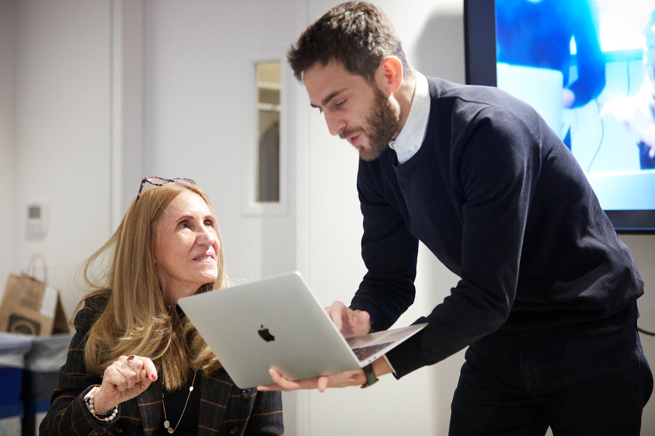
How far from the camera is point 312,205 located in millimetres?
2256

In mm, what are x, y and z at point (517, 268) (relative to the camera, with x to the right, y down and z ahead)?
(330, 87, 996)

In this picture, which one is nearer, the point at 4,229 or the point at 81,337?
the point at 81,337

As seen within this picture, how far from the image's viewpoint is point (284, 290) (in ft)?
3.03

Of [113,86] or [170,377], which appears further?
[113,86]

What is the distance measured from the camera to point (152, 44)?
9.82 ft

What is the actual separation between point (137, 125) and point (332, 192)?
49.8 inches

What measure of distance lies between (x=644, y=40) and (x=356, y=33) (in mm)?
1061

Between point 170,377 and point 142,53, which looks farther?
point 142,53

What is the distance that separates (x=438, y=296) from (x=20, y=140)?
102 inches

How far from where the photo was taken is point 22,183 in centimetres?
329

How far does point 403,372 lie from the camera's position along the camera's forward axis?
101 cm

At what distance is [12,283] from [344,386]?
8.75 ft

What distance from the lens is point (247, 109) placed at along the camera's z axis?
2.77 meters

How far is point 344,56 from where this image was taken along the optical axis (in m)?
1.10

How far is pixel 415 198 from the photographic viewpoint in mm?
1203

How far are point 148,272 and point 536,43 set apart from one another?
136 cm

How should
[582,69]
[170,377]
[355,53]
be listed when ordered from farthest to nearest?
[582,69] → [170,377] → [355,53]

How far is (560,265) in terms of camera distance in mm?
1120

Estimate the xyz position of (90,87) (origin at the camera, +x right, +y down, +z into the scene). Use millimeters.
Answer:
(-1213, -668, 2951)

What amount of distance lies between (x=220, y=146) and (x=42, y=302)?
4.12ft

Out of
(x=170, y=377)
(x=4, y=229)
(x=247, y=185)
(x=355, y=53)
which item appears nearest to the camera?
(x=355, y=53)

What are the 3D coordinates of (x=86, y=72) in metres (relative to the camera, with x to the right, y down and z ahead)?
(-1.25, -0.75, 2.97)
